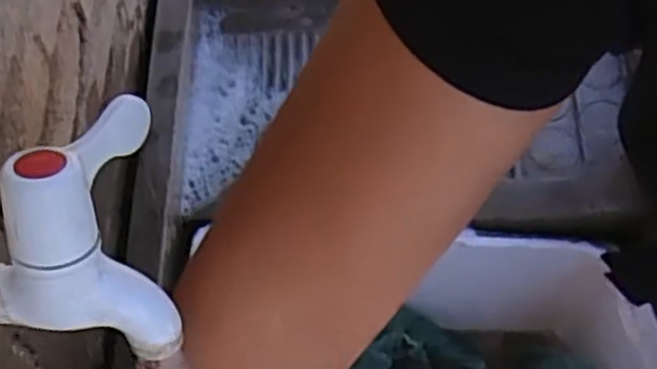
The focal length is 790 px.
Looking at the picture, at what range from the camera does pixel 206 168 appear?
0.786 meters

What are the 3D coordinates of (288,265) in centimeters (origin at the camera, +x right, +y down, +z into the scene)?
(-1.4, 2.9, 27.7)

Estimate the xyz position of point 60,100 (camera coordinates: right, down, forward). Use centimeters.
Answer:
(-18.1, -5.7, 52.1)

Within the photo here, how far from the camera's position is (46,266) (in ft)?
0.760

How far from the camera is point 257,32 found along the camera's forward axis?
862mm

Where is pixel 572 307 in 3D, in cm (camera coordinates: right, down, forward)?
(23.8, 12.1, 78.8)

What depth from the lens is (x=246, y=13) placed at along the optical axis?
33.51 inches

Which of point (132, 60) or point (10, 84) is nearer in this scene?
point (10, 84)

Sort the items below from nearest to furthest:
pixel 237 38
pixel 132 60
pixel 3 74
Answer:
pixel 3 74, pixel 132 60, pixel 237 38

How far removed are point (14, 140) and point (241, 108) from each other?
0.401 metres

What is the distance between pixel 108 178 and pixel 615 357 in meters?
0.473

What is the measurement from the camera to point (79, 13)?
0.568 metres

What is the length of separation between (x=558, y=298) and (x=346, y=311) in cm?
55.6

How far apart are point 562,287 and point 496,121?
1.966 ft

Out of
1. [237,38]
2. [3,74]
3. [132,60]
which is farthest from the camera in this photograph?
[237,38]

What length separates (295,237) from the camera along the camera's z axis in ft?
0.889

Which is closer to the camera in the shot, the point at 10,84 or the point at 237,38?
the point at 10,84

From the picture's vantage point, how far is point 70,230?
233 mm

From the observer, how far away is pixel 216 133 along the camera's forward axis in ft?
2.631

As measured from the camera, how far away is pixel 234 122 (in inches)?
31.82

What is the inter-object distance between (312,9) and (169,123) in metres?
0.231

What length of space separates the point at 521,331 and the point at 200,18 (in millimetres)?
467
